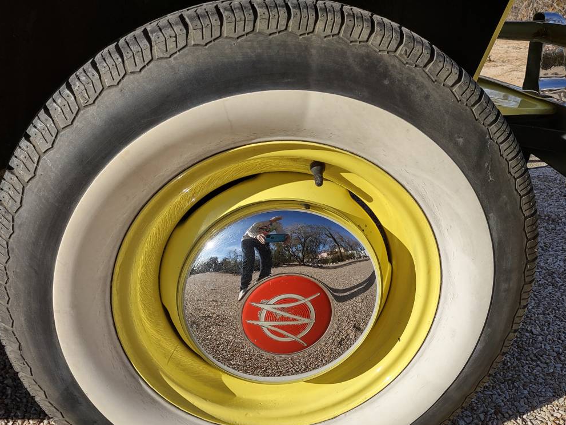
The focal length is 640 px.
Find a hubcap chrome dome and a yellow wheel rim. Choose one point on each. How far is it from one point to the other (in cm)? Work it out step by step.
Hubcap chrome dome: pixel (282, 298), depth ≈ 78.7 cm
Yellow wheel rim: pixel (257, 191), depth ≈ 80.9 cm
Difference in the image plane ≈ 13.8 cm
Depth difference = 80.9 − 78.7 = 2.2 cm
Straight-line distance = √(difference in the image plane² + depth difference²) = √(13.8² + 2.2²) = 14.0 cm
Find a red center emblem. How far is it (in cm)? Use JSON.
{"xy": [286, 313], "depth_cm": 79.3}
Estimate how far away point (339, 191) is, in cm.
82.7
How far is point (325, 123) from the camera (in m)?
0.72
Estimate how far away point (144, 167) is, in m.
0.71
